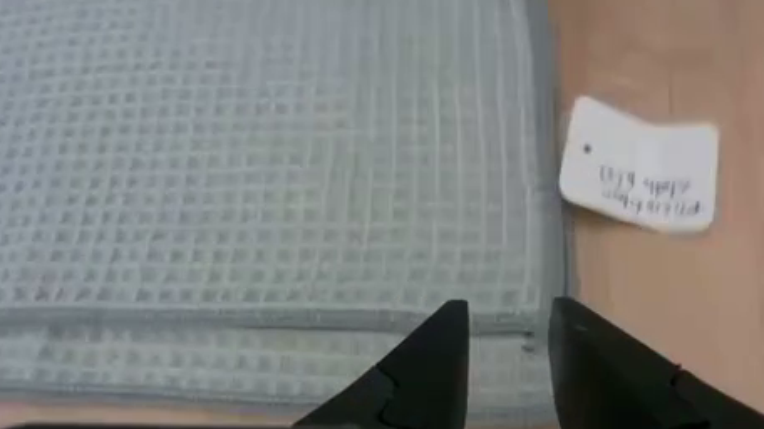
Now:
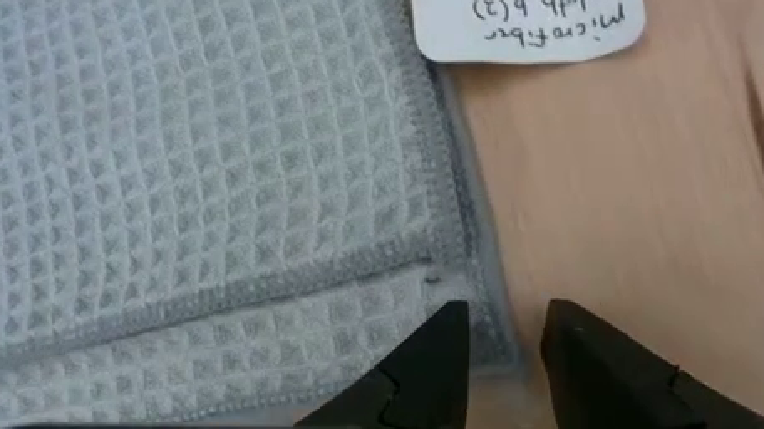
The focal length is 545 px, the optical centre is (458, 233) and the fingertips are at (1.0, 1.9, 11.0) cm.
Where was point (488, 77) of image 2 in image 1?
[597, 221]
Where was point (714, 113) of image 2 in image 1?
[746, 295]
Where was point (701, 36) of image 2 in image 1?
[747, 239]
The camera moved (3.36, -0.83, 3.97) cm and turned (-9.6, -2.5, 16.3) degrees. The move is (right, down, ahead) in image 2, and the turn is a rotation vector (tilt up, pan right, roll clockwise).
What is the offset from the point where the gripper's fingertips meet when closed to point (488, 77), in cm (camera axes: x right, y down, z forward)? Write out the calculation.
Same point in image 1: (597, 221)
Lens distortion: small
Without the rotation = (597, 221) rotated by (9.6, 2.5, -16.3) degrees = (604, 85)
Disparity in x = 604 - 488 = 116 px
Pixels from centre = 604 - 458 = 146 px
Depth = (focal length · move right - pixels from centre · move ahead) / disparity = (545 · 3.36 - 146 · 3.97) / 116 = (1831.2 - 579.62) / 116 = 1251.58 / 116 = 10.8 cm
Right of the camera = (x - centre x) · depth / focal length = (488 - 458) · 10.8 / 545 = 0.6 cm
Down from the camera = (y - centre y) · depth / focal length = (77 - 233) · 10.8 / 545 = -3.1 cm
From the fingertips = (right, down, depth) - fingertips = (0.6, -3.1, 10.8) - (1.0, 1.9, 11.0) = (-0.4, -5.0, -0.2) cm
Would closing now pinch that exact spot? no
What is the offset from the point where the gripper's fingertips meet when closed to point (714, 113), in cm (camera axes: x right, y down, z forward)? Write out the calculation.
Same point in image 1: (746, 295)
Lens distortion: small
Without the rotation = (746, 295) rotated by (9.6, 2.5, -16.3) degrees = (772, 116)
Disparity in x = 772 - 714 = 58 px
Pixels from centre = 772 - 458 = 314 px
Depth = (focal length · move right - pixels from centre · move ahead) / disparity = (545 · 3.36 - 314 · 3.97) / 58 = (1831.2 - 1246.58) / 58 = 584.62 / 58 = 10.1 cm
Right of the camera = (x - centre x) · depth / focal length = (714 - 458) · 10.1 / 545 = 4.7 cm
Down from the camera = (y - centre y) · depth / focal length = (113 - 233) · 10.1 / 545 = -2.2 cm
From the fingertips = (right, down, depth) - fingertips = (4.7, -2.2, 10.1) - (1.0, 1.9, 11.0) = (3.7, -4.1, -0.9) cm
Would closing now pinch that exact spot? no
